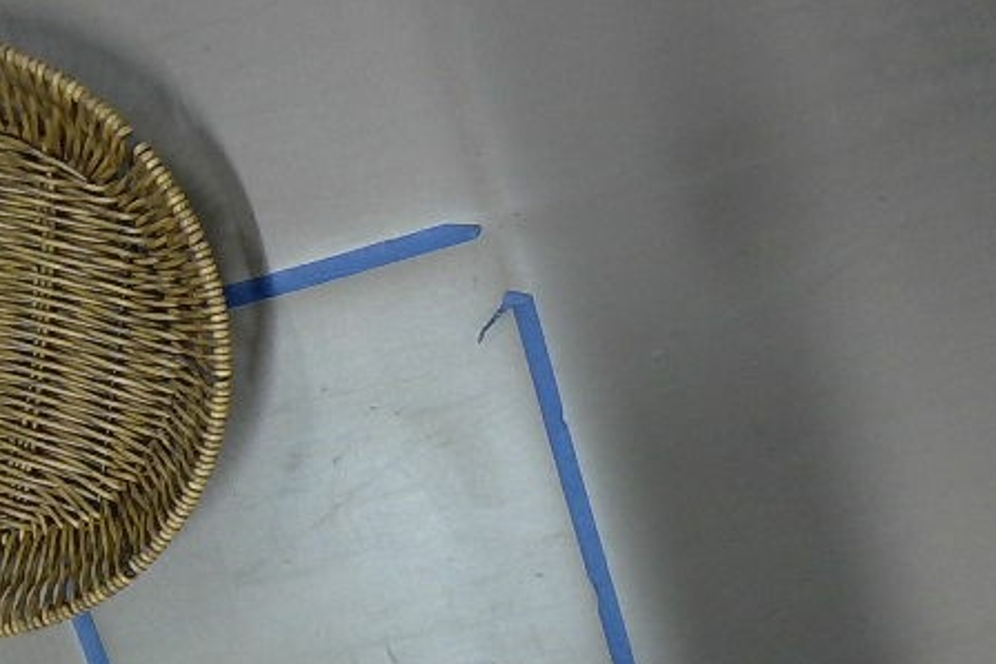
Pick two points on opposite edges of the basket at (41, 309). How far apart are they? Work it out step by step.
Physical size ≈ 22.3 cm
Edge pixels: (41, 63), (41, 625)
Size in the image = 625 − 63 = 562 px
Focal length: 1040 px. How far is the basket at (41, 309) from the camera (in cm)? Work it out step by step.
Depth = focal length × physical size / size in the image = 1040 × 22.3 / 562 = 41.3 cm
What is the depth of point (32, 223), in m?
0.426
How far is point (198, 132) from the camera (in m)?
0.424
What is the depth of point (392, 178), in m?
0.429
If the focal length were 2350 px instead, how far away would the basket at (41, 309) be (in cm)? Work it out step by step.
Depth = focal length × physical size / size in the image = 2350 × 22.3 / 562 = 93.2 cm
